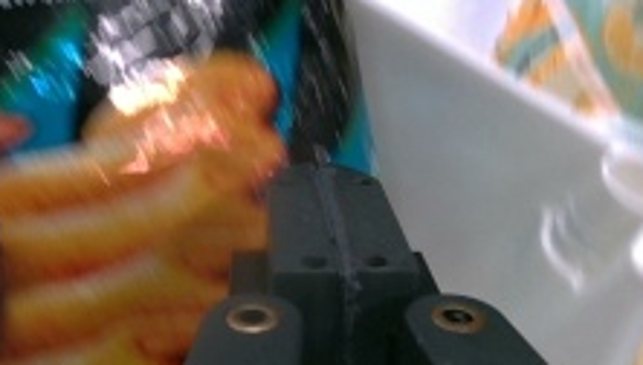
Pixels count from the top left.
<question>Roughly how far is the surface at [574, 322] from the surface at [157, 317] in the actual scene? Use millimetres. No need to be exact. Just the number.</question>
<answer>91</answer>
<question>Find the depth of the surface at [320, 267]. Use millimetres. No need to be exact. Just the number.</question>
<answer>82</answer>
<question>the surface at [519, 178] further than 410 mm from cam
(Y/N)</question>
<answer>N</answer>
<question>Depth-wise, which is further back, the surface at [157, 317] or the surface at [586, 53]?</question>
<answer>surface at [586, 53]</answer>
